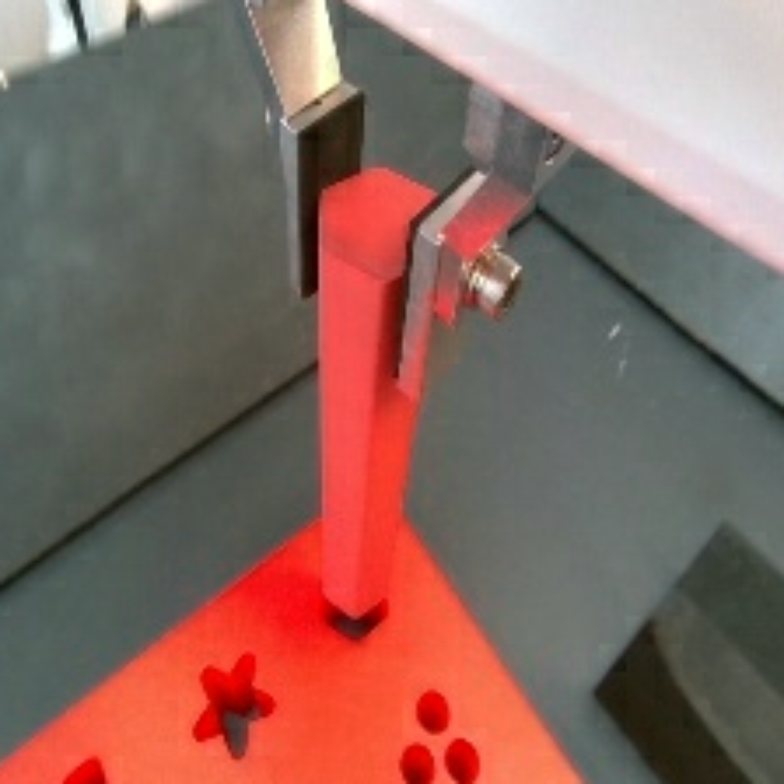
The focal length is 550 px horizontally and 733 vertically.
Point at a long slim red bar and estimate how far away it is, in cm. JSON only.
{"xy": [365, 218], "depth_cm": 13.1}
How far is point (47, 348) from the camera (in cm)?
34.0
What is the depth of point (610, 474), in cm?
37.1
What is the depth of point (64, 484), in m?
0.348
